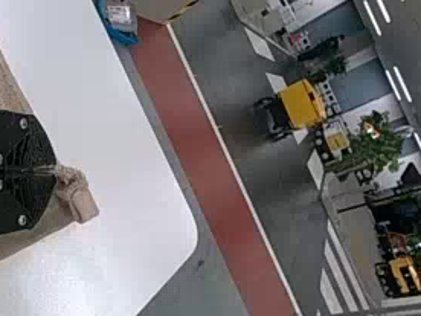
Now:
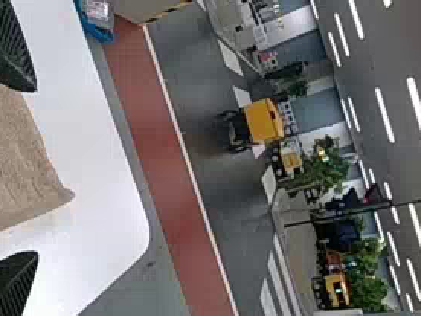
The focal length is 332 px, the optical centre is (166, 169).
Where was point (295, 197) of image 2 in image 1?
[345, 180]
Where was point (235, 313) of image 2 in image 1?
[295, 307]
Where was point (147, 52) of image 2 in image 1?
[173, 50]
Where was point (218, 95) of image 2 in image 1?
[251, 83]
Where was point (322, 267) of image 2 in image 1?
[385, 252]
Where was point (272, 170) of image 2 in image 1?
[317, 154]
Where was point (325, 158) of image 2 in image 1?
[375, 134]
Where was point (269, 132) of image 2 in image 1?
[309, 114]
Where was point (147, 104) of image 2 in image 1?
[179, 102]
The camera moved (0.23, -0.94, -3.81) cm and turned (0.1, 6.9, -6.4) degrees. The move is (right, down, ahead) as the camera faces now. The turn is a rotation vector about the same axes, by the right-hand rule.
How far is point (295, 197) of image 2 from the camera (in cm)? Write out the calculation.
Match in image 1: (345, 180)
Lens distortion: small
Corrected for the turn = (345, 180) rotated by (-0.1, -6.9, 6.4) degrees = (294, 197)
Shift in x = 294 − 295 = -1 px, too small to triangulate
Estimated depth ≈ 896.7 cm
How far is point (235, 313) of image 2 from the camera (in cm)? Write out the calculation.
Match in image 1: (295, 307)
Lens distortion: small
Corrected for the turn = (295, 307) rotated by (-0.1, -6.9, 6.4) degrees = (236, 314)
Shift in x = 236 − 235 = 1 px, too small to triangulate
Estimated depth ≈ 308.4 cm
